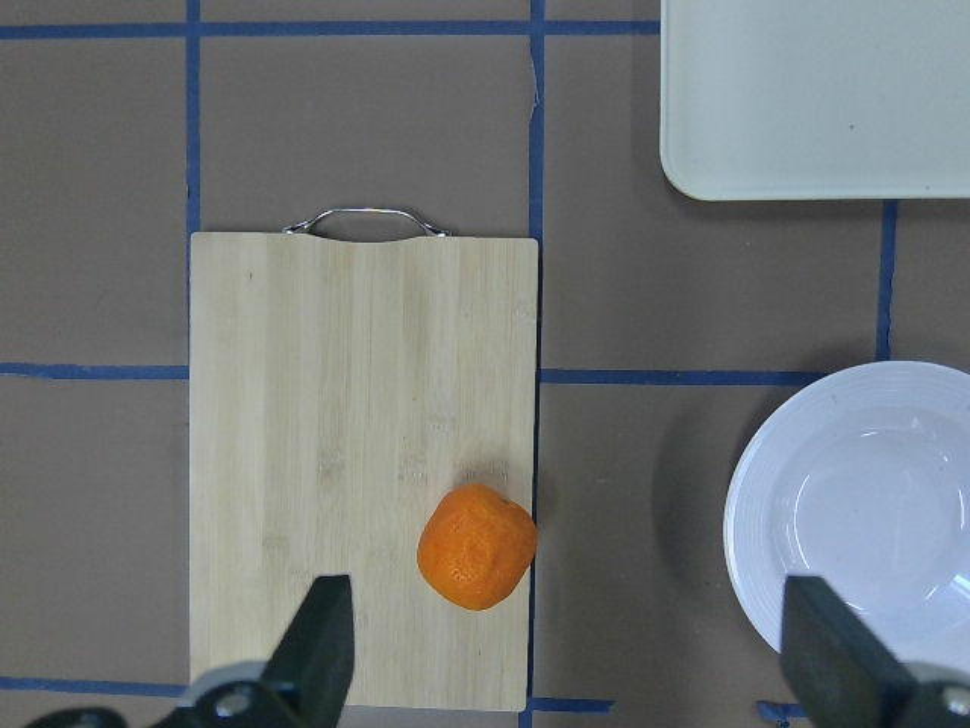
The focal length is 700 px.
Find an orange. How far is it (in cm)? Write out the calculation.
Pixel: (478, 546)
Edge pixels: (439, 595), (511, 499)
Size in pixels = sqrt((511 - 439)^2 + (595 - 499)^2) = 120 px
Physical size ≈ 7.4 cm
Depth = focal length * physical size / size in pixels = 700 * 7.4 / 120 = 43.2 cm
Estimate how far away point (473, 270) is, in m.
0.482
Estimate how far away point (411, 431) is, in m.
0.490
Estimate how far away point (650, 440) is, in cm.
49.3
